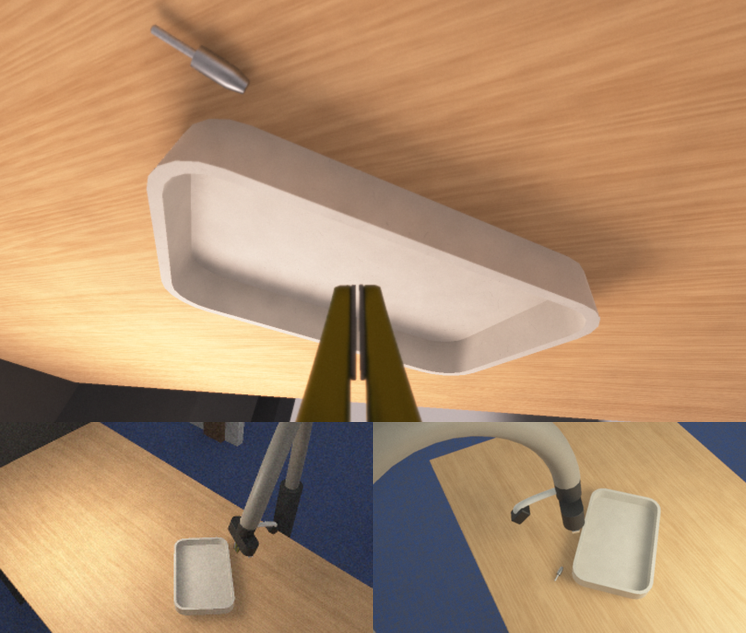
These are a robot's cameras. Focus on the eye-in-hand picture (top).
is the plug seen at (207, 62) closer than 3.2 inches to the camera

No.

Say how far the plug seen at (207, 62) is from the tray seen at (314, 254). Use inches.

5.8 inches.

Camera distance of point (115, 412) in inches?

50.8 inches.

Is point (442, 124) nearer than 14 inches to the camera or not?

Yes.

Which is the more distant of the tray seen at (314, 254) and point (640, 66)?

The tray seen at (314, 254).

Is the distance from the camera to point (396, 189) smaller than the distance from the camera to point (261, 186)?

No.

Looking at this photo, what's the depth of point (241, 372) in inches?

22.3 inches.

Can you tell how far point (288, 80) is from the camera in inches?

5.7 inches.

